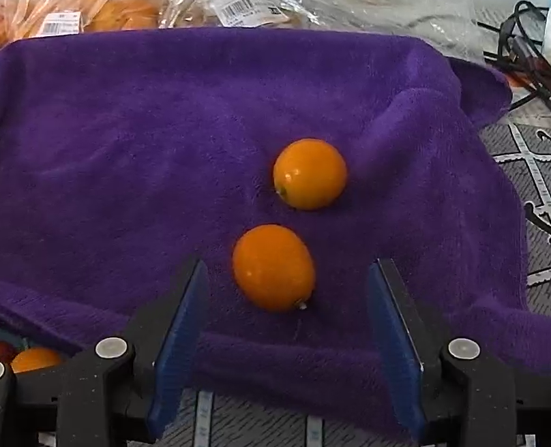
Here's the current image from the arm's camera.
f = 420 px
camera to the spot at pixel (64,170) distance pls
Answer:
About 9.0 inches.
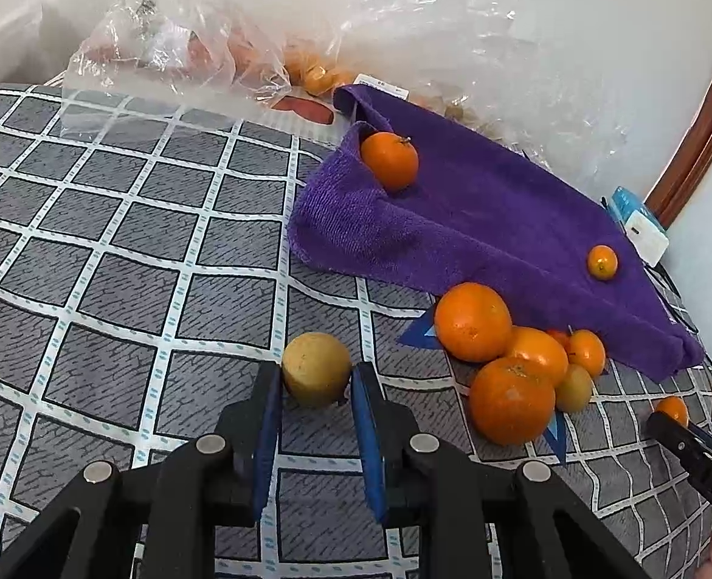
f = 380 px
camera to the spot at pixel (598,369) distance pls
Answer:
About 7.5 inches.
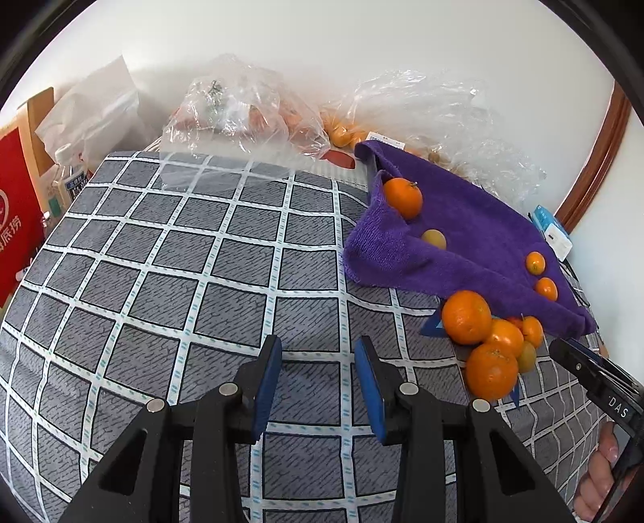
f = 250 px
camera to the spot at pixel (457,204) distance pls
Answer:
About 11.7 inches.
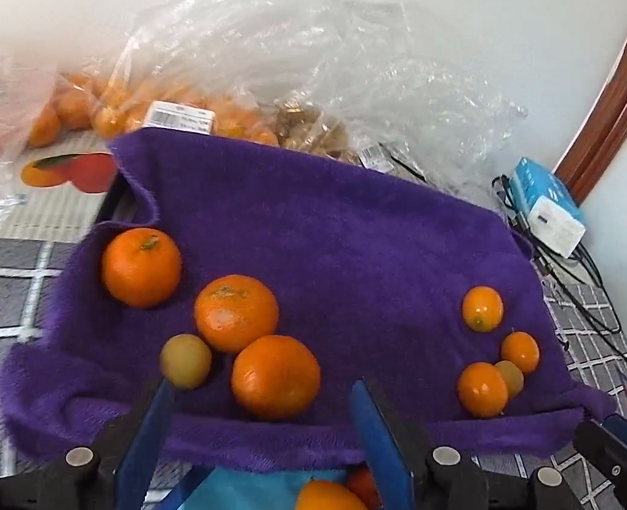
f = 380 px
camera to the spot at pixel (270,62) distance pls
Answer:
About 12.6 inches.
